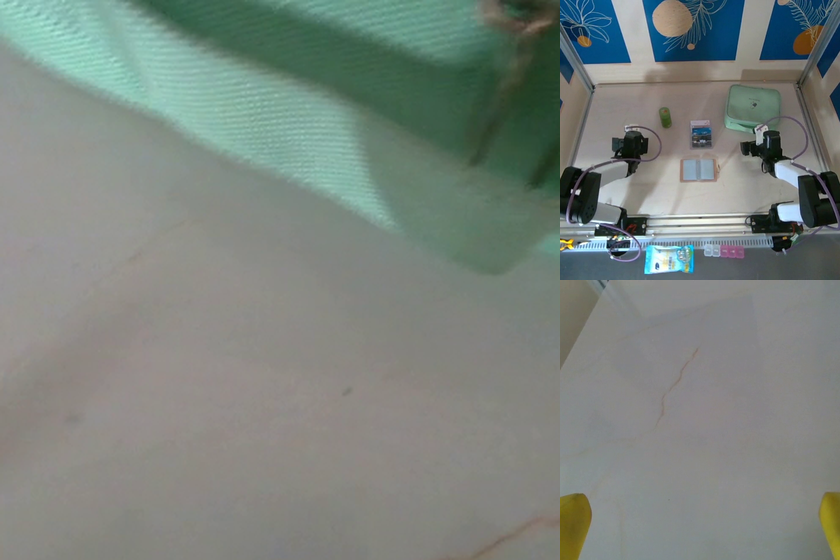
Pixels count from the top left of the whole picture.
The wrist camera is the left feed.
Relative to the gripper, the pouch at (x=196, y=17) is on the left.
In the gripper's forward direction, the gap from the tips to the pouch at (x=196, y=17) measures 2.8 in.
